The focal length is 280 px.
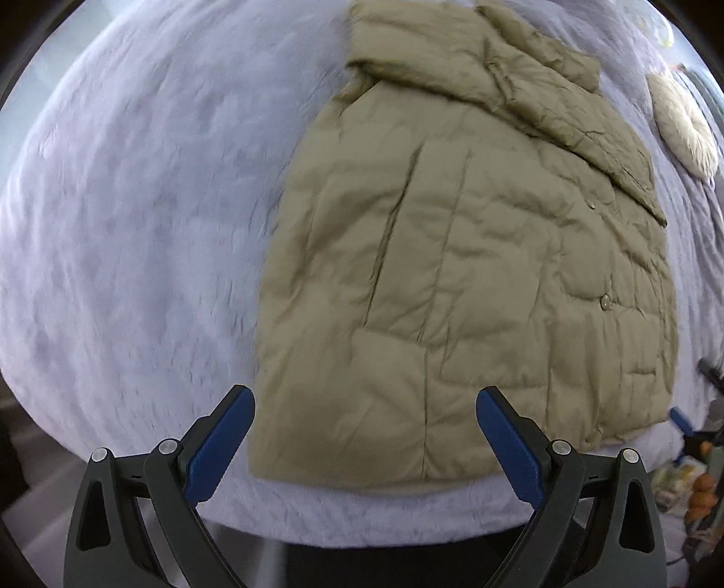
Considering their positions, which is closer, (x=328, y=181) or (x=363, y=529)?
(x=328, y=181)

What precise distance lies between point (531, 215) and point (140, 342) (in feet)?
1.036

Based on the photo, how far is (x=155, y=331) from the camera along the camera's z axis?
0.167 meters

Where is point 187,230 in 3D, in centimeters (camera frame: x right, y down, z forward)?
(-13.1, -5.8, 17.2)

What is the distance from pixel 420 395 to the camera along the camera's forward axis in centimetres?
16.1

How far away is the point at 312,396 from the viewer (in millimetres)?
156

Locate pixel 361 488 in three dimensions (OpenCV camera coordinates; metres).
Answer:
(-0.001, 0.128, 0.169)

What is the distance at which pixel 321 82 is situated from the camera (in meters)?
0.185

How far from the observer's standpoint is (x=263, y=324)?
158 millimetres

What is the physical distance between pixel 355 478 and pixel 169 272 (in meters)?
0.197

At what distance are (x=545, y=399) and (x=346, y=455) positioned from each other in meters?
0.151

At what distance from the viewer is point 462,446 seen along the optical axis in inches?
6.47

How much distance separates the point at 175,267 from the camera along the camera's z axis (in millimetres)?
170

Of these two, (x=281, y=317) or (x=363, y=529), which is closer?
(x=281, y=317)

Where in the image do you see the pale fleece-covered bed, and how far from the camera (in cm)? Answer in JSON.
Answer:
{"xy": [136, 226], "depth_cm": 16.4}

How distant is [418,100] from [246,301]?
8.16 inches

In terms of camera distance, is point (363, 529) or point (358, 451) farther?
point (363, 529)

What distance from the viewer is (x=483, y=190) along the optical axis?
0.171 m

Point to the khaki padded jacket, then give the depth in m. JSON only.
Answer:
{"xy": [475, 281], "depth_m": 0.167}
